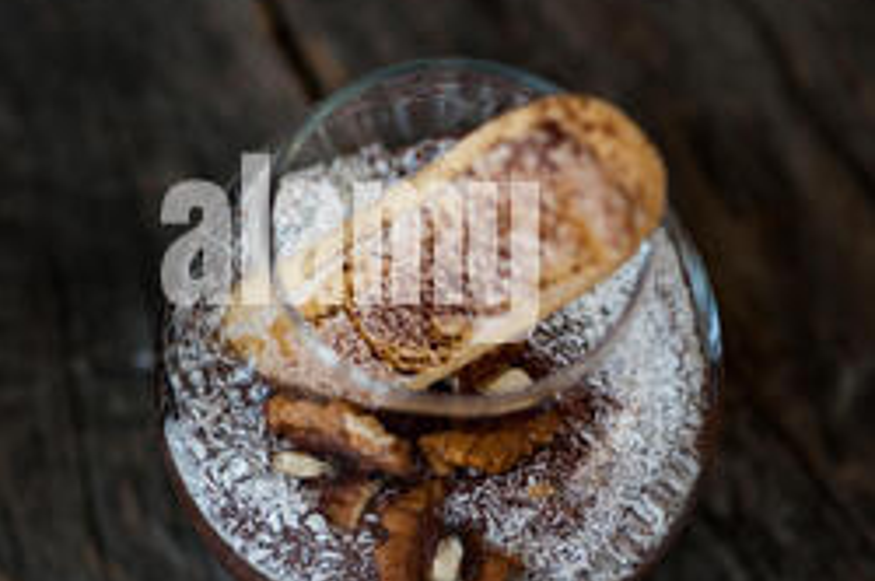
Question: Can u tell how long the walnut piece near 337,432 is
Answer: 2.5 cm.

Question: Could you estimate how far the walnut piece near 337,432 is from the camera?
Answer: 43.2 cm.

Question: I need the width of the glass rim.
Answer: 6.2 cm.

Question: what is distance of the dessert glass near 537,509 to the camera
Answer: 43.7 cm.

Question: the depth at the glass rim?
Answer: 41.7 cm.

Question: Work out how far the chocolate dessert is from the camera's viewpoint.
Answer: 42.9 cm.

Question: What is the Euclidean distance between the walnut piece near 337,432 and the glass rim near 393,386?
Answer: 1.9 cm.

